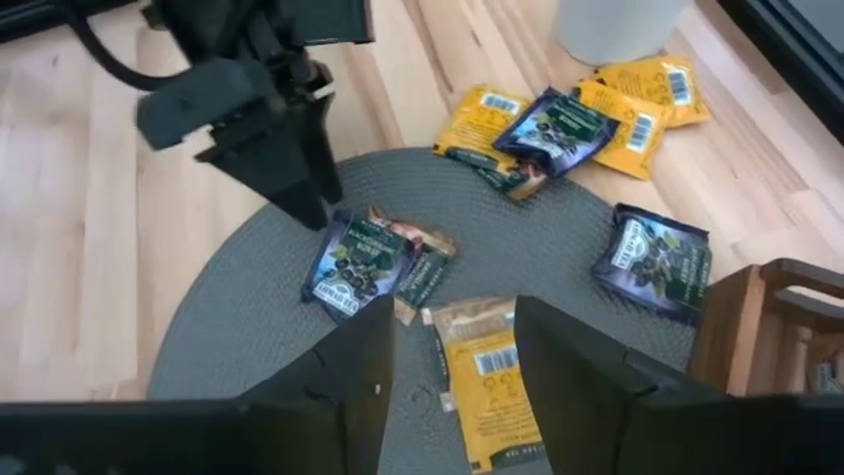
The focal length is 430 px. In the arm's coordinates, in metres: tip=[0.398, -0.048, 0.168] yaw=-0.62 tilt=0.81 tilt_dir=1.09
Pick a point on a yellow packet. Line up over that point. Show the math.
Yellow packet: at (482, 376)
Going straight down, the gripper lands at: (474, 385)
Error right in the image ≈ 0.005 m
Error up in the image ≈ 0.006 m
Image right, in the arm's axes = (cos(yaw), sin(yaw)) = (cos(-0.62), sin(-0.62)) = (0.814, -0.581)
Image up, in the arm's axes = (-sin(yaw), cos(yaw)) = (0.581, 0.814)
Move = error right * image right + error up * image up = 0.005 * (0.814, -0.581) + 0.006 * (0.581, 0.814) = (0.008, 0.002) m
Target = tip + move = (0.398, -0.048) + (0.008, 0.002) = (0.406, -0.046) m
Length of the move = sqrt(0.008^2 + 0.002^2) = 0.008 m
Already lined up (within 0.02 m)? 0.008 < 0.02, so yes
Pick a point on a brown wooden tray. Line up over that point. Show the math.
Brown wooden tray: at (778, 297)
Going straight down, the gripper lands at: (474, 385)
Error right in the image ≈ 0.169 m
Error up in the image ≈ 0.041 m
Image right, in the arm's axes = (cos(yaw), sin(yaw)) = (cos(-0.62), sin(-0.62)) = (0.814, -0.581)
Image up, in the arm's axes = (-sin(yaw), cos(yaw)) = (0.581, 0.814)
Move = error right * image right + error up * image up = 0.169 * (0.814, -0.581) + 0.041 * (0.581, 0.814) = (0.161, -0.065) m
Target = tip + move = (0.398, -0.048) + (0.161, -0.065) = (0.559, -0.113) m
Length of the move = sqrt(0.161^2 + (-0.065)^2) = 0.174 m
Already lined up (within 0.02 m)? 0.174 >= 0.02, so no
